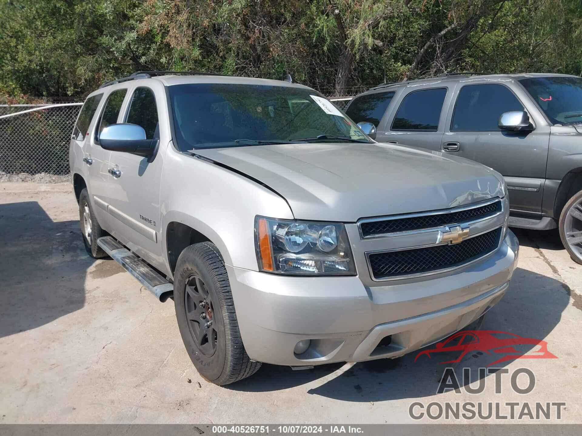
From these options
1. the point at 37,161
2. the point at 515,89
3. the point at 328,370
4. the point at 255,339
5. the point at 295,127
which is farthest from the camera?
the point at 37,161

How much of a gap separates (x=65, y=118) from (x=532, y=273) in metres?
9.56

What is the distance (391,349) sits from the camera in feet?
8.87

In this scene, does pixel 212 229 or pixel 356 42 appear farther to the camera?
pixel 356 42

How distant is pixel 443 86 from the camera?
20.7 ft

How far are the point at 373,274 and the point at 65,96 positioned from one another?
46.5 ft

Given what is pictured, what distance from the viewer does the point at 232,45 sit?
11695 millimetres

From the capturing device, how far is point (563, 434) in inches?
105

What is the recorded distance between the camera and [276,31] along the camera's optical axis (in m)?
11.8

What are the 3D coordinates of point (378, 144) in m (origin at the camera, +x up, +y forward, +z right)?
(0.59, 4.06, 0.70)

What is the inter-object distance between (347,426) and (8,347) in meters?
2.60

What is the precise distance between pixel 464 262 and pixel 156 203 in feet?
6.73

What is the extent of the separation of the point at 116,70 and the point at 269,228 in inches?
490

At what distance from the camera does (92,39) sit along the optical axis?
13.3 m

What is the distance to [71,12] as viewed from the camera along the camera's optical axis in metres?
13.0

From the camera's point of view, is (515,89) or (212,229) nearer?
(212,229)

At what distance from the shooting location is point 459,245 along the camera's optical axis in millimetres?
2836

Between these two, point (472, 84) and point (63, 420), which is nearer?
point (63, 420)

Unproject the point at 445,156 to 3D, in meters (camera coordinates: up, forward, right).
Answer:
(0.44, 3.63, 1.11)

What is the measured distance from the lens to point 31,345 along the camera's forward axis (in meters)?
3.78

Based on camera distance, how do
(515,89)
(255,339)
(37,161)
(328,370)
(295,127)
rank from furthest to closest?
(37,161) > (515,89) > (295,127) > (328,370) > (255,339)

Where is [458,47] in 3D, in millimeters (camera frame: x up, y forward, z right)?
(4749, 14070, 4665)

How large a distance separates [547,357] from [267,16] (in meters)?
10.4
